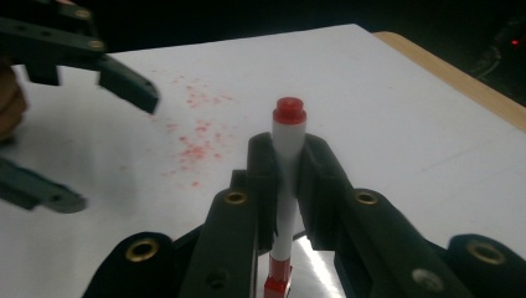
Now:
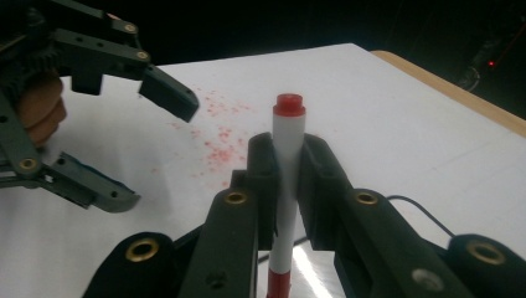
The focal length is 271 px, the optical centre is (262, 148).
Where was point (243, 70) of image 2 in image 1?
[232, 55]
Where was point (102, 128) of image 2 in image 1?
[75, 120]
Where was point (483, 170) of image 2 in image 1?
[477, 173]
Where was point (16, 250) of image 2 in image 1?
out of view
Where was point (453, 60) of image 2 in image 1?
[471, 39]
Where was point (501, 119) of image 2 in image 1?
[509, 113]
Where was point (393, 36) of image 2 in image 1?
[408, 13]
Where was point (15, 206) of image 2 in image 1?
out of view
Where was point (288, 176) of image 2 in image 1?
moved
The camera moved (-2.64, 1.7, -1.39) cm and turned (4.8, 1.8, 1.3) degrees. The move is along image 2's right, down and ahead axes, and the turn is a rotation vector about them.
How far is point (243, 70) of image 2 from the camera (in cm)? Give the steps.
In image 1: (232, 55)
Lens distortion: small
Corrected for the turn = (232, 55) rotated by (-4.8, -1.8, -1.3) degrees = (222, 80)
Disparity in x = 222 - 243 = -21 px
Pixels from centre = 222 - 262 = -40 px
Depth = (focal length * move right - pixels from centre * move ahead) / disparity = (271 * (-2.64) - (-40) * (-1.39)) / (-21) = (-715.44 - 55.6) / (-21) = -771.04 / (-21) = 36.7 cm
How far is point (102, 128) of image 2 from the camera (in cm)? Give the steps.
In image 1: (75, 120)
Lens distortion: small
Corrected for the turn = (75, 120) rotated by (-4.8, -1.8, -1.3) degrees = (63, 147)
Disparity in x = 63 - 102 = -39 px
Pixels from centre = 63 - 262 = -199 px
Depth = (focal length * move right - pixels from centre * move ahead) / disparity = (271 * (-2.64) - (-199) * (-1.39)) / (-39) = (-715.44 - 276.61) / (-39) = -992.05 / (-39) = 25.4 cm
